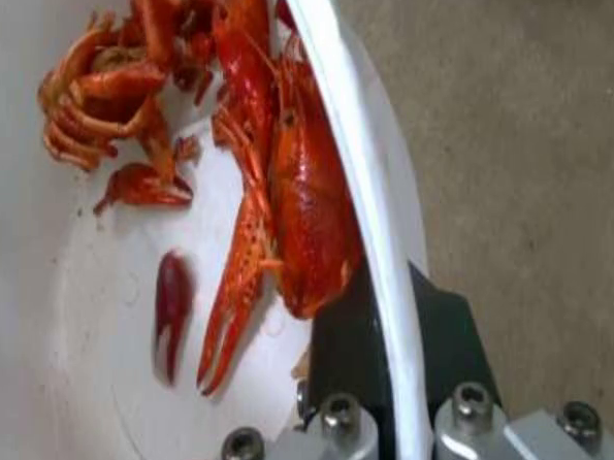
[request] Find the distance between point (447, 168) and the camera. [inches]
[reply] 31.0 in
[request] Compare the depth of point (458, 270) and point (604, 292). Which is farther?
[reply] point (458, 270)
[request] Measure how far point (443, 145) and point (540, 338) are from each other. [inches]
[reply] 10.4 in
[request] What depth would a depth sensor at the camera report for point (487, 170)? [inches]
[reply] 29.7 in
